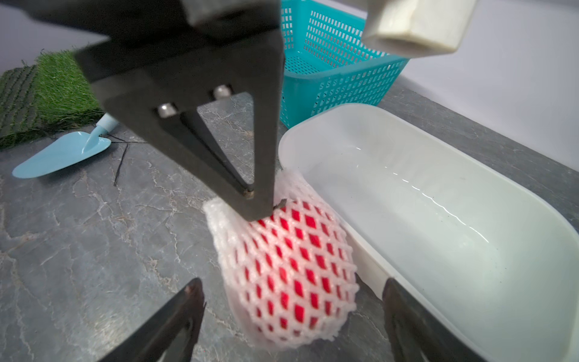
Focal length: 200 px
- Is the fingertip distance to the white tub located at (439, 218) shorter than 140 mm?
a. No b. Yes
- a
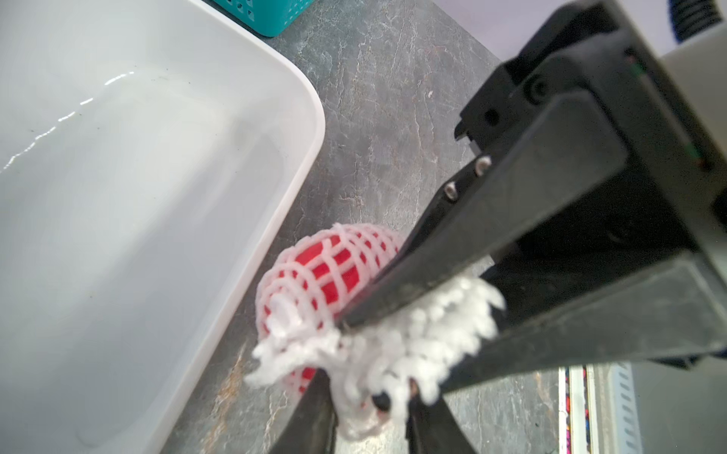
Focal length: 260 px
- Is the fingertip distance to the apple located at (332, 274) shorter than 70 mm?
a. Yes b. No
- a
